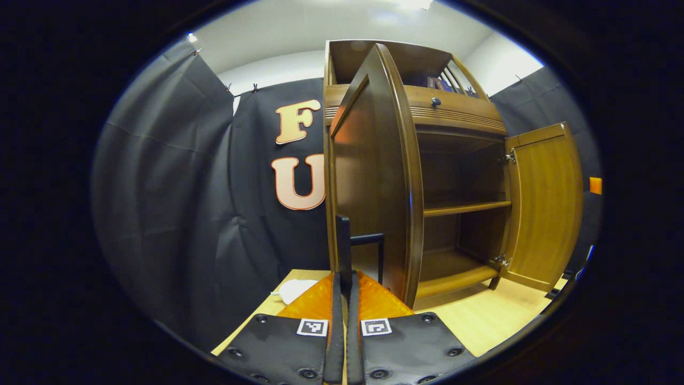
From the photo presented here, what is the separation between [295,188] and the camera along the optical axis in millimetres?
867

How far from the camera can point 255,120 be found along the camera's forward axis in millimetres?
906

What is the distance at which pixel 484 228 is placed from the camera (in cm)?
47.1

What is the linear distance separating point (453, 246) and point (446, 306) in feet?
1.28

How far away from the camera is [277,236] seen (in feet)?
3.00

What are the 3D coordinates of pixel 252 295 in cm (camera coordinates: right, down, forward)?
(-51.5, 66.2, 73.5)

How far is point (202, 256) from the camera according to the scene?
54.7 centimetres

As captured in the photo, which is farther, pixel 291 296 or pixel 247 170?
pixel 247 170

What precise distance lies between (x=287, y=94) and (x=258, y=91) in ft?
0.95

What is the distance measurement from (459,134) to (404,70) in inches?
26.87

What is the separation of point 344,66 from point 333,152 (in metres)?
0.67

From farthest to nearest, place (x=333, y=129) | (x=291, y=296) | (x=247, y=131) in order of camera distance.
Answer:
(x=247, y=131) → (x=291, y=296) → (x=333, y=129)

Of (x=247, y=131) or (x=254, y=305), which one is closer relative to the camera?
(x=254, y=305)

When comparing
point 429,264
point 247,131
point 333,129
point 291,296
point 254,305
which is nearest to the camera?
point 333,129

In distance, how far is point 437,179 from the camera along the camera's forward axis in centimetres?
66.7

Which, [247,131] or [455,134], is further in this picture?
[247,131]

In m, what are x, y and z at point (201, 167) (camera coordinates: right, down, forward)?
(-0.672, -0.150, 0.609)

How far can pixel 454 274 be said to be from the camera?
438 mm

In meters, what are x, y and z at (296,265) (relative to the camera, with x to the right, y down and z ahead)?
(-0.263, 0.474, 0.916)

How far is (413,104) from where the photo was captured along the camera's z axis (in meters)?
0.34

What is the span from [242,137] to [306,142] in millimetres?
435

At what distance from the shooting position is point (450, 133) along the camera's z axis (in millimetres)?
337

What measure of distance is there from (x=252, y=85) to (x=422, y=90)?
130.6 centimetres
